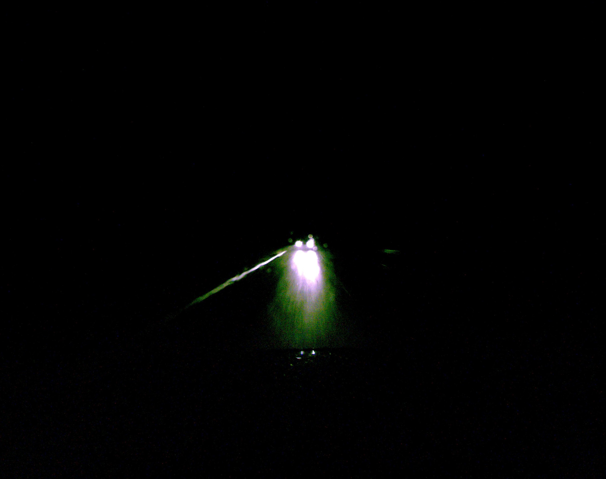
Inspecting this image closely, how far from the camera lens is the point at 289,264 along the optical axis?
13.7 meters

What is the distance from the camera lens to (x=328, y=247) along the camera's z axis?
30.6 meters

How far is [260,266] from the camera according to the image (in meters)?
12.5

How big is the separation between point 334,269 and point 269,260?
5.78 meters

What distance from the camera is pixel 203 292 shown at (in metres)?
6.37

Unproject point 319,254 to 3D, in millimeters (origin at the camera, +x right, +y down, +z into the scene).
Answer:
(1415, 1210, 20084)

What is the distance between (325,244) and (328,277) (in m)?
32.1

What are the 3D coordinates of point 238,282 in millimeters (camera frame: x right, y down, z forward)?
(-2624, 1615, 8524)

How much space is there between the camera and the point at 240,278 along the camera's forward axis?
903cm

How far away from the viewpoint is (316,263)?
13834 millimetres

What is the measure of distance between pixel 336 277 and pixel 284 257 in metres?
9.80

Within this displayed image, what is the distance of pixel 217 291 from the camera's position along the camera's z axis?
22.0 feet

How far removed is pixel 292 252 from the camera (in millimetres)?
23451

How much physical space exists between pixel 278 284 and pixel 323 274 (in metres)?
2.86

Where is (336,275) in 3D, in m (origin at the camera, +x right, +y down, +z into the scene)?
(1.43, 1.50, 9.54)

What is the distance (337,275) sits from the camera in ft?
31.2
